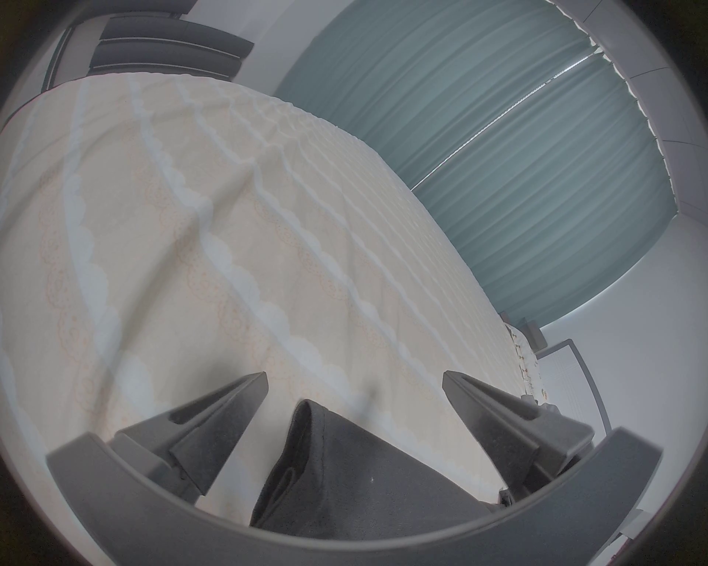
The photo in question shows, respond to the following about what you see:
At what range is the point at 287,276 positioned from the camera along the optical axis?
133 millimetres

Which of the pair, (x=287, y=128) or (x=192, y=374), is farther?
(x=287, y=128)

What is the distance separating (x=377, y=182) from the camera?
493mm

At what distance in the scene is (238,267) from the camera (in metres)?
0.109

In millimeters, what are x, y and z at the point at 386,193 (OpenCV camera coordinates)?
(90, -245, 489)

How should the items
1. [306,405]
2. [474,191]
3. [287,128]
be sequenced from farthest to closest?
[474,191], [287,128], [306,405]

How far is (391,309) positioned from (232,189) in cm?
18.8

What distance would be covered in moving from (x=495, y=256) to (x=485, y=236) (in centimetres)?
18.8

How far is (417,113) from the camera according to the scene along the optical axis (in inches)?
41.73

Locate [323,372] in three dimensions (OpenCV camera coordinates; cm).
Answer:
(-1.9, 5.7, 11.5)

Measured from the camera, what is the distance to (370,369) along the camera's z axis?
0.142m

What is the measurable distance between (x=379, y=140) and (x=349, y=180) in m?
1.314

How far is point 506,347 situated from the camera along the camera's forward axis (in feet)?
2.295

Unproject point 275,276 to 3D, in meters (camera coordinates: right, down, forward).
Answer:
(-0.053, -0.004, 0.125)

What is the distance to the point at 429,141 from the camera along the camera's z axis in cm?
113.0

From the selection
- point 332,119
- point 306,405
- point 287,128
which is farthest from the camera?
point 332,119

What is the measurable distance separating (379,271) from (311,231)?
9.4 cm

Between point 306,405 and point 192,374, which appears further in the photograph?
point 306,405

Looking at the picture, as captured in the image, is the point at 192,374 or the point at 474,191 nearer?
the point at 192,374

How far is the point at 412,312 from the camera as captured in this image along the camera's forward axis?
0.234 m

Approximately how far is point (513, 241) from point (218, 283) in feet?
5.707

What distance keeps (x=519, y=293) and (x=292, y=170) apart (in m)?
1.896

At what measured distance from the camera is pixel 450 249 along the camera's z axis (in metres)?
0.779
